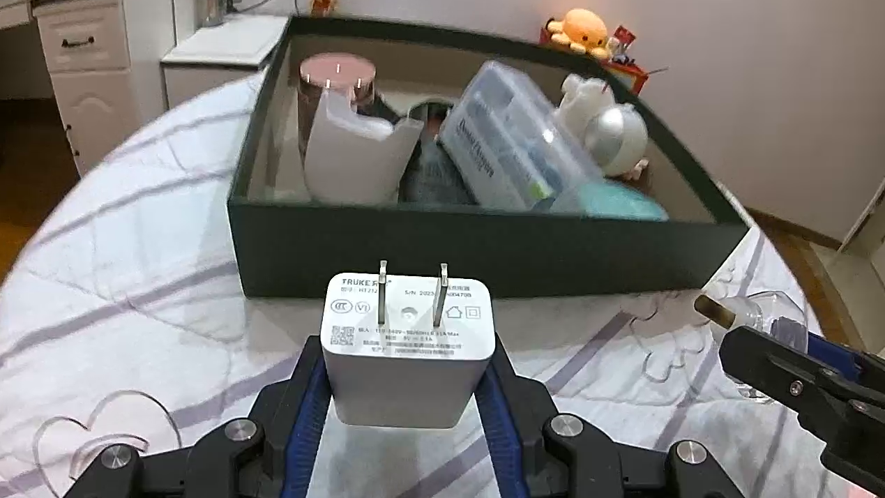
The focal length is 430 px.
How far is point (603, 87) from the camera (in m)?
0.255
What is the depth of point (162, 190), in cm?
21.7
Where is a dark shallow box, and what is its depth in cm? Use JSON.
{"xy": [293, 244], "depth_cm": 15.6}
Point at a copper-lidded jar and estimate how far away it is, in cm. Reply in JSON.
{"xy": [347, 74], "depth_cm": 23.2}
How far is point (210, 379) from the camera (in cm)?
14.8
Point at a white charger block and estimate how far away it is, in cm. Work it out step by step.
Location: (402, 373)
Edge pixels: (322, 347), (491, 355)
Size in pixels = √((491 - 322)² + (355 - 347)²) = 169 px
Physical size ≈ 3.7 cm
Distance from the camera = focal length × physical size / size in pixels = 430 × 3.7 / 169 = 9.4 cm
